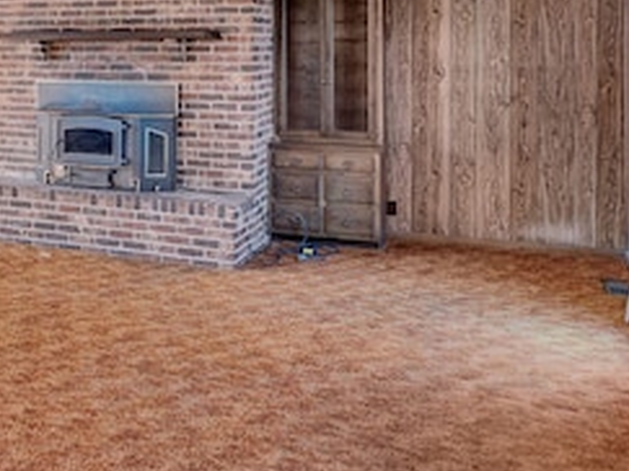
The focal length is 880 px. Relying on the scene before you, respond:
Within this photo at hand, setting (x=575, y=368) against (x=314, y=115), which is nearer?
(x=575, y=368)

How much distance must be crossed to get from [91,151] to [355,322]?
8.67ft

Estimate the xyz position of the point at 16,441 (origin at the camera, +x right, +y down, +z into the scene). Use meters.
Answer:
(-1.10, 0.77, 3.21)

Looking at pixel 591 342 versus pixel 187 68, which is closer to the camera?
pixel 591 342

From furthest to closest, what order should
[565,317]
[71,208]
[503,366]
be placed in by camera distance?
[71,208], [565,317], [503,366]

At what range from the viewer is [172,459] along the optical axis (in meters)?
3.20

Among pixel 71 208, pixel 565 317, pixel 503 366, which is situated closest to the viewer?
pixel 503 366

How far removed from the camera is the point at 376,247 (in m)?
6.87

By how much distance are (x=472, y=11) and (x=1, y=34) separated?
12.1ft

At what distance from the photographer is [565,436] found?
12.2 feet

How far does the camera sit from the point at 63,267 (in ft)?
19.1

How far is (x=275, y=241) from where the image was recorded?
22.8 ft

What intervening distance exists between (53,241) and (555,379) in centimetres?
370

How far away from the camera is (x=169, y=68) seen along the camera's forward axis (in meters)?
6.51

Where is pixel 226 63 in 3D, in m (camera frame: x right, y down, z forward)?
(-0.64, -1.26, 6.41)

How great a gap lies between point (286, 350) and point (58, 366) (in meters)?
1.13

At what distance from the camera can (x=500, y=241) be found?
707 cm

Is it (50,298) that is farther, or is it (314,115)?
(314,115)

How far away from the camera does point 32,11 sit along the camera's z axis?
22.0ft

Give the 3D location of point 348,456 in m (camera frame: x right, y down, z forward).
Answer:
(0.09, 0.78, 3.37)

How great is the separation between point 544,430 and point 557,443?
0.37 feet

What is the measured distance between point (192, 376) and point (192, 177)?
110 inches

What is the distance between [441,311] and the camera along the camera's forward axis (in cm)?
533
